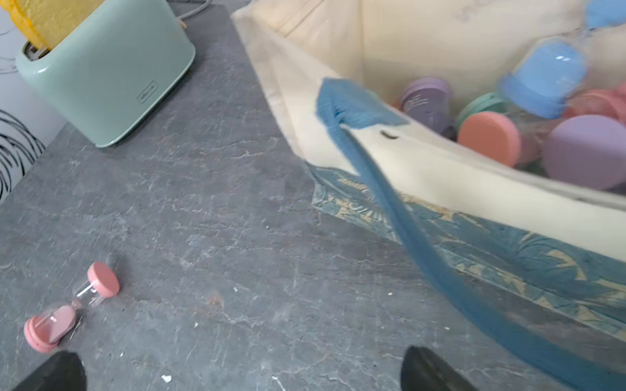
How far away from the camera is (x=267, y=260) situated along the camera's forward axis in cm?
36.7

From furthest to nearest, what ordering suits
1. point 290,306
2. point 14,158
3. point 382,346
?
point 14,158, point 290,306, point 382,346

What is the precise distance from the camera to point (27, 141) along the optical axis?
574 mm

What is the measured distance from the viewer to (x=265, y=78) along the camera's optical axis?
226mm

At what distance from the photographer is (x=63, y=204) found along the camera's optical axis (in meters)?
0.472

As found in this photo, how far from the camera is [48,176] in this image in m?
0.512

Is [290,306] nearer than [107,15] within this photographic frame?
Yes

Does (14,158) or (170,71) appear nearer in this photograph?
(170,71)

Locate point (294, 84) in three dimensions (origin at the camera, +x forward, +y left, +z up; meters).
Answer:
(0.224, 0.014, 0.069)

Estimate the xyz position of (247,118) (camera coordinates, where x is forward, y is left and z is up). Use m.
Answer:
(0.469, 0.094, 0.102)

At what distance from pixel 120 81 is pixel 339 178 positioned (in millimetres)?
359

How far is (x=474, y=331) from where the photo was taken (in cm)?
30.7

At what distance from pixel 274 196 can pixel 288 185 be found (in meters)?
0.020

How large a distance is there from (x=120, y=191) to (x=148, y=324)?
0.653 feet

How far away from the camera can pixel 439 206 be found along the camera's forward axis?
266 millimetres

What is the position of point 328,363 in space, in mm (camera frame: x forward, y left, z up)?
(313, -9, -134)

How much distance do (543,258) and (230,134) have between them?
34.9 centimetres

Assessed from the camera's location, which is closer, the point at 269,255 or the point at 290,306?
the point at 290,306

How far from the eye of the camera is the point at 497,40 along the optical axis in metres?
0.284

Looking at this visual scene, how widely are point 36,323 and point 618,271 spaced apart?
0.502m

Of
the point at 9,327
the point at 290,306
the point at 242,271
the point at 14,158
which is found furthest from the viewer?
the point at 14,158

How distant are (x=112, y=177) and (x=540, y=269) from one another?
50.4 centimetres

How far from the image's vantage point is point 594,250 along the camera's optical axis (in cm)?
23.5
